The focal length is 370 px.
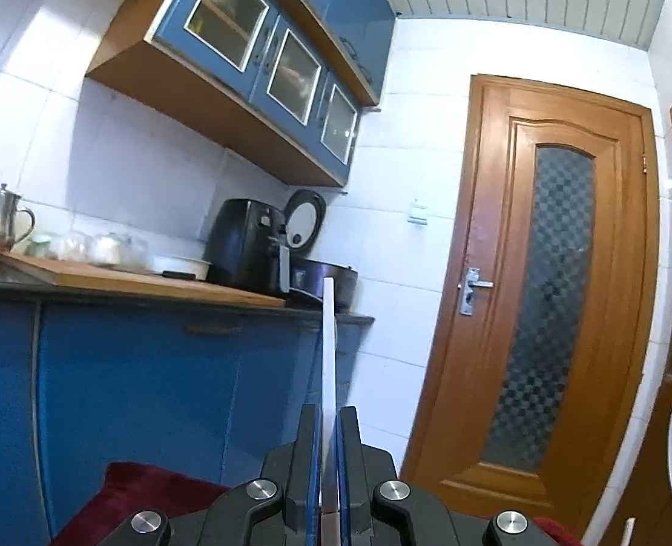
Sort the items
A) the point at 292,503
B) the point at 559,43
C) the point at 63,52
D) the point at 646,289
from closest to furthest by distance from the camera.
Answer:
1. the point at 292,503
2. the point at 63,52
3. the point at 646,289
4. the point at 559,43

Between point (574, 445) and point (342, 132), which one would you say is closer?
point (574, 445)

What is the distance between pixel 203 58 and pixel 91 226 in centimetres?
54.3

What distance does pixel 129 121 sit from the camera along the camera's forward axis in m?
0.94

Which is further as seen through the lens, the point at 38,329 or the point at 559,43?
the point at 559,43

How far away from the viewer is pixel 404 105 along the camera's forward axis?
158.2 cm

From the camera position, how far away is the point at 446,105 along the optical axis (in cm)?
150.2

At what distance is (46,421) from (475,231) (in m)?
1.41

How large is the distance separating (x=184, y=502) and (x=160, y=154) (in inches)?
41.71

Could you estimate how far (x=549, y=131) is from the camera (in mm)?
1296

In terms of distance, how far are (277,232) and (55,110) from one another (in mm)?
777

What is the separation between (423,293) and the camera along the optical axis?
56.51 inches

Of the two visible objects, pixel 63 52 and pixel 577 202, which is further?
pixel 577 202

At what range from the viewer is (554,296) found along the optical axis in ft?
4.00

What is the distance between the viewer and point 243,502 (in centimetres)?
6.9

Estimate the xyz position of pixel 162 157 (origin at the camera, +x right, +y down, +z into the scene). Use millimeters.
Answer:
(-554, -387, 1081)

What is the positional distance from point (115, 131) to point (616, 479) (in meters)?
2.11

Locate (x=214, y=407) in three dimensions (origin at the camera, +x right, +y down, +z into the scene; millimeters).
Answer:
(-263, 283, 735)

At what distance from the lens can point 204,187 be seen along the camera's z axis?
50.04 inches

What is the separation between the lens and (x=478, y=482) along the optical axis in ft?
3.95

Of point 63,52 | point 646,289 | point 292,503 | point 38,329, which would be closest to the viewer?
point 292,503

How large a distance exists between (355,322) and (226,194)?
0.70 m

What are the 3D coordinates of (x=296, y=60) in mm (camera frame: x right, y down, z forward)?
(-131, -733, 1129)
